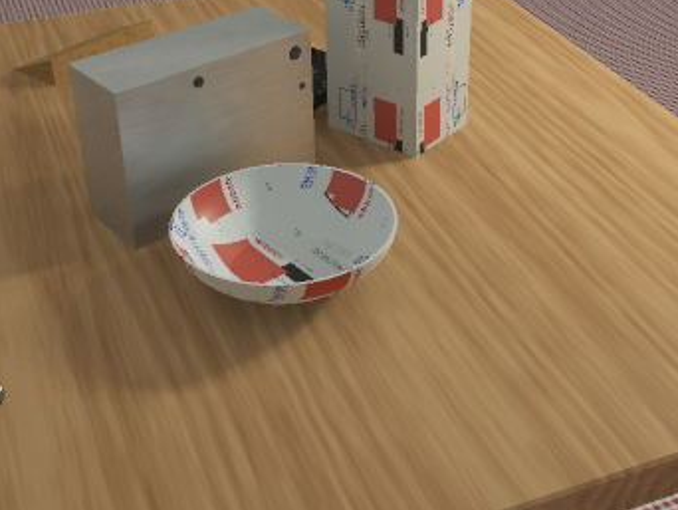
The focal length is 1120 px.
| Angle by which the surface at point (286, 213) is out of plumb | 52 deg |
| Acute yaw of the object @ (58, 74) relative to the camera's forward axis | 40 deg |
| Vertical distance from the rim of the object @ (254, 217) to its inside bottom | 35 millimetres |
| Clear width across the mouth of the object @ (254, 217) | 135 millimetres |
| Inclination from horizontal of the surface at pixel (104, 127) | 90 deg |
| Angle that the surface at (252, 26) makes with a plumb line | 90 deg |
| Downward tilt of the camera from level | 34 deg |
